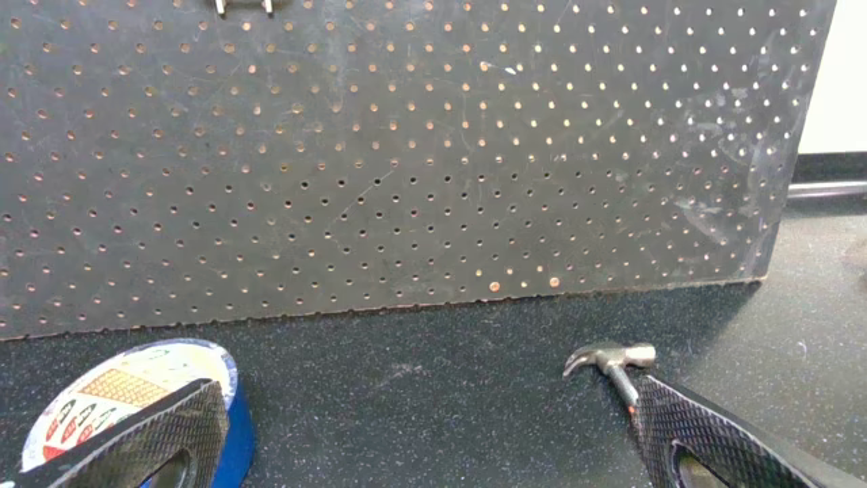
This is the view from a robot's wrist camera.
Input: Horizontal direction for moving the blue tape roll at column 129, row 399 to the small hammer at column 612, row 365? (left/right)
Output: right
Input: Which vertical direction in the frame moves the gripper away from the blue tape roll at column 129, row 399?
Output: up
